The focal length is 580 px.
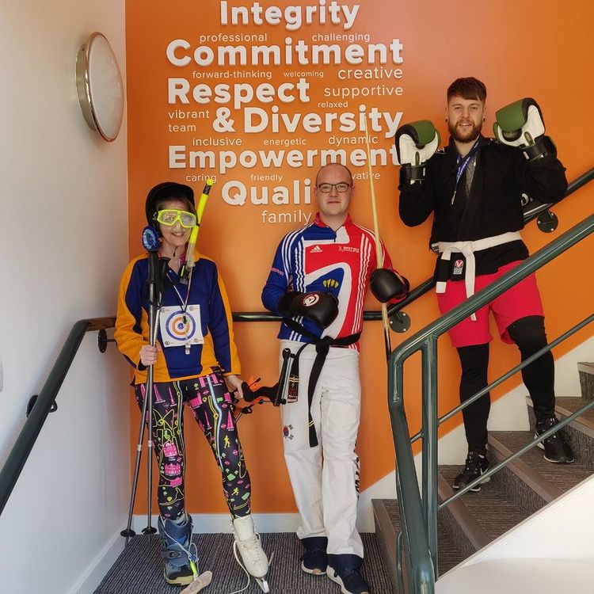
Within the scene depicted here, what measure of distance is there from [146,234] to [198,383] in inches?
25.4

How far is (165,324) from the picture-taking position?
2402 mm

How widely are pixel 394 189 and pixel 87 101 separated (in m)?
1.43

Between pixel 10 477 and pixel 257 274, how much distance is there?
5.11 ft

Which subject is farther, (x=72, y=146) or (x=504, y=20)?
(x=504, y=20)

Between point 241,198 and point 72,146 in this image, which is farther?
point 241,198

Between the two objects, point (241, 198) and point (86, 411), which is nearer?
point (86, 411)

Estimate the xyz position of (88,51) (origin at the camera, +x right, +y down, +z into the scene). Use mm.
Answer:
(-829, -973, 2303)

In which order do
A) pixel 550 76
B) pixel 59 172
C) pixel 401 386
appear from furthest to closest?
pixel 550 76 → pixel 59 172 → pixel 401 386

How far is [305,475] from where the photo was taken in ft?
8.14

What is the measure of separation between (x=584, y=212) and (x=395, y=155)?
3.08 ft

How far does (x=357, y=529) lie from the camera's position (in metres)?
2.81

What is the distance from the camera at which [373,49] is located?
2.81 metres

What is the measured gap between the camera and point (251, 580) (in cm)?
235

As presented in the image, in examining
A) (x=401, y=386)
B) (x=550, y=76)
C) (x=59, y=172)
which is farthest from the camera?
(x=550, y=76)

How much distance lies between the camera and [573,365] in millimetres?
2752

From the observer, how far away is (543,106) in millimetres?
2779

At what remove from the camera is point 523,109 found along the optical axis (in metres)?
2.23

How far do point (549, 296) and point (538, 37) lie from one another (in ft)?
4.08

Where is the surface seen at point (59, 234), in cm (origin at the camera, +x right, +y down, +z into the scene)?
(-88, -23, 214)

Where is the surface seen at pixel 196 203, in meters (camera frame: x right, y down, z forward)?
(-0.50, -0.46, 2.86)

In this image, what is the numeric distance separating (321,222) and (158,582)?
1.66m

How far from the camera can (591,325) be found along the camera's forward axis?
9.05 feet
